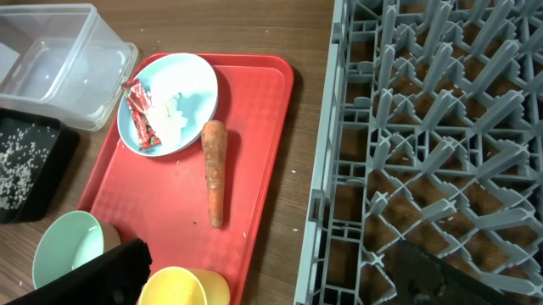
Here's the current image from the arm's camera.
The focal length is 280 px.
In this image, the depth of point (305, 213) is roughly 34.3 cm.
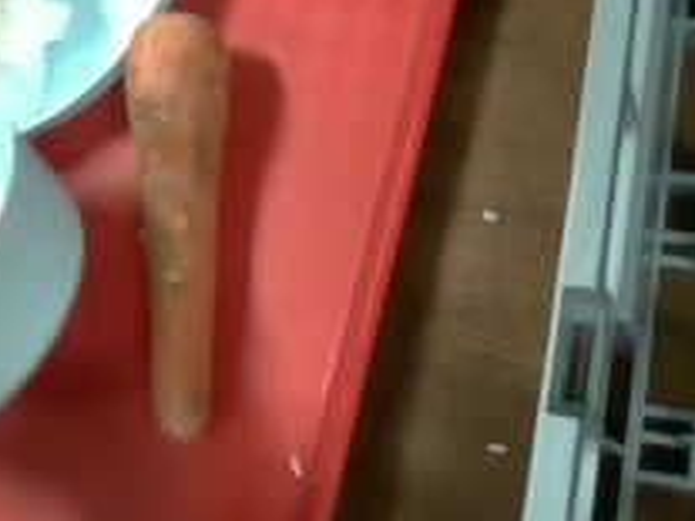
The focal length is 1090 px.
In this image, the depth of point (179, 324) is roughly 36.6 cm.
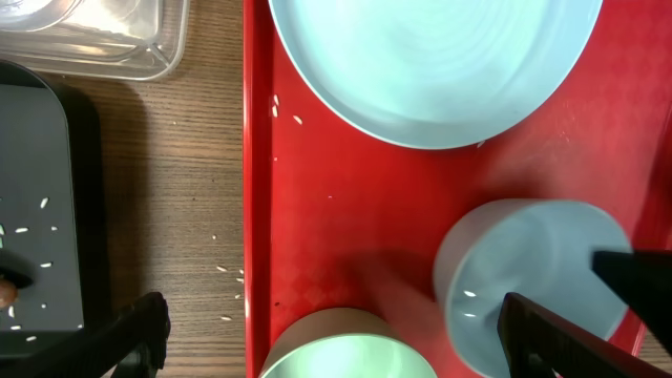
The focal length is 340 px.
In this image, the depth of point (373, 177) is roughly 21.4 cm.
